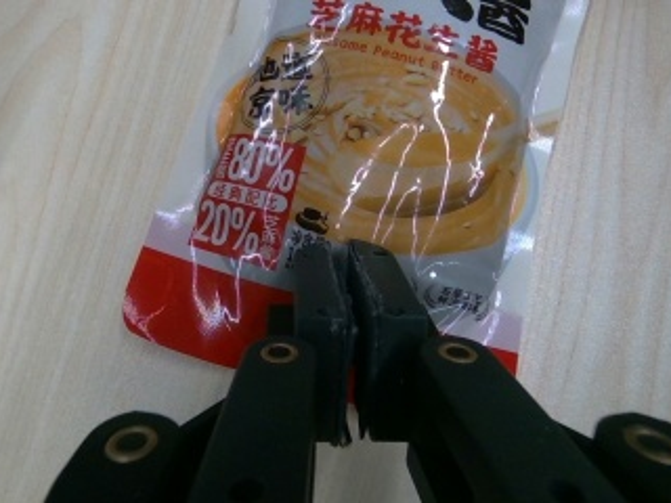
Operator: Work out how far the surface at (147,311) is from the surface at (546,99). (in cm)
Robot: 12cm.
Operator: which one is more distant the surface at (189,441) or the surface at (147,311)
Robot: The surface at (147,311).
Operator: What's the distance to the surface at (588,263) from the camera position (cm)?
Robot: 12cm.
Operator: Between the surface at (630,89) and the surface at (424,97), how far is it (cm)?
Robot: 6cm.
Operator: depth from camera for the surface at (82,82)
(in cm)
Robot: 13cm.
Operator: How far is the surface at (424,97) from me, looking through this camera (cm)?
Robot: 11cm.
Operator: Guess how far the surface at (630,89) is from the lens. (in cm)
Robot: 13cm.
